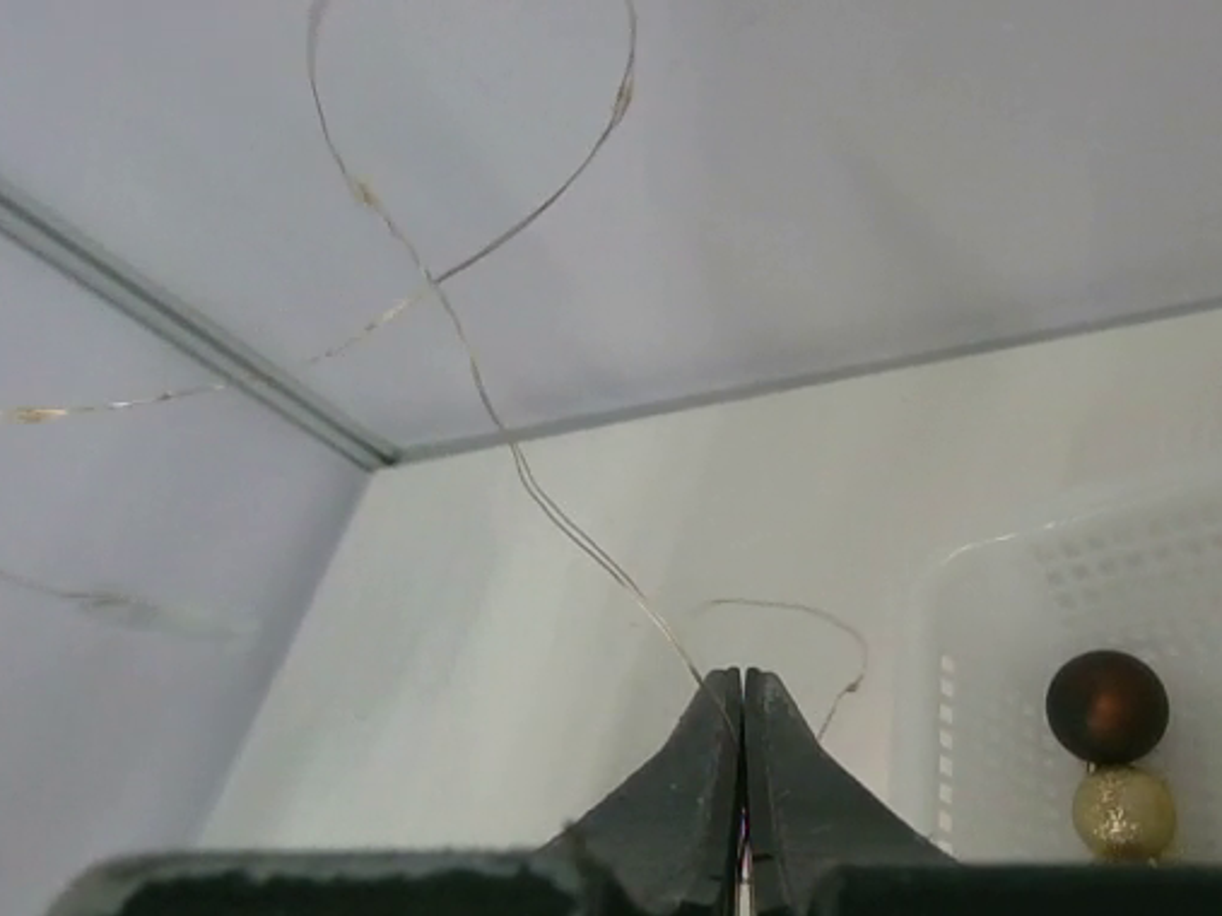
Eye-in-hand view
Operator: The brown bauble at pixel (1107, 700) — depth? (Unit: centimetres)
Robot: 37.1
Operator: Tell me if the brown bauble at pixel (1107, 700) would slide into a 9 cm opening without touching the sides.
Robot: Yes
